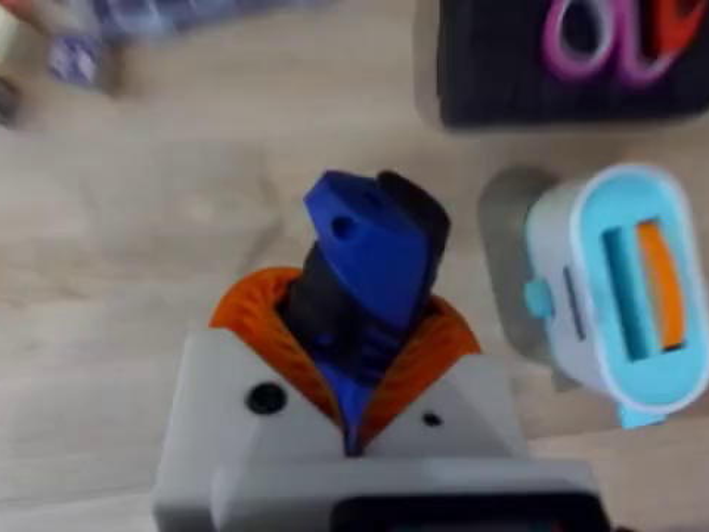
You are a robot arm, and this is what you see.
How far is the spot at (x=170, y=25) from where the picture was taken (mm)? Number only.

340

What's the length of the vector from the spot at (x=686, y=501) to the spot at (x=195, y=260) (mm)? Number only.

392

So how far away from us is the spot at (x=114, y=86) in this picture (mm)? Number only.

361

